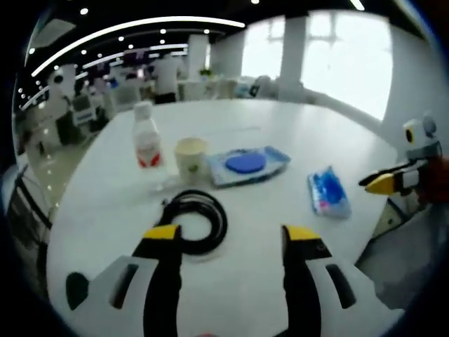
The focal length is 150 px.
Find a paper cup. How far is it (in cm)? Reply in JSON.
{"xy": [191, 149], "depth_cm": 27.8}
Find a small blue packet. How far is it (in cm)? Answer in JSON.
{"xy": [330, 199], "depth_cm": 25.8}
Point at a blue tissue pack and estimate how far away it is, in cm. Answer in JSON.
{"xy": [242, 166], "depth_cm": 35.3}
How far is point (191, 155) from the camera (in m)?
0.262
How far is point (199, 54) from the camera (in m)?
4.165
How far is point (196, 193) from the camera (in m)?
0.250
